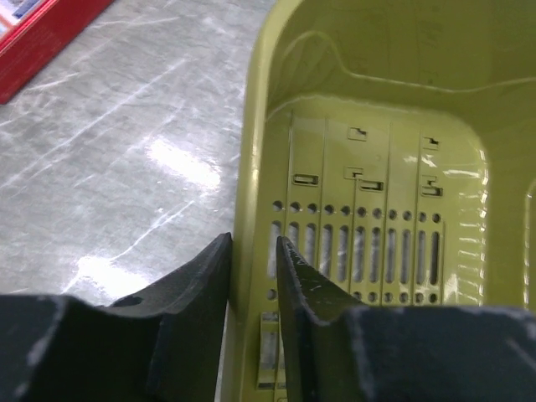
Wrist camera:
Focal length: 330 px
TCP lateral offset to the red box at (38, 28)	Left: 173 mm.
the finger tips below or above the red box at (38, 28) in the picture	Below.
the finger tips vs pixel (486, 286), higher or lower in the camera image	Higher.
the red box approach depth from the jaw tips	179 mm.
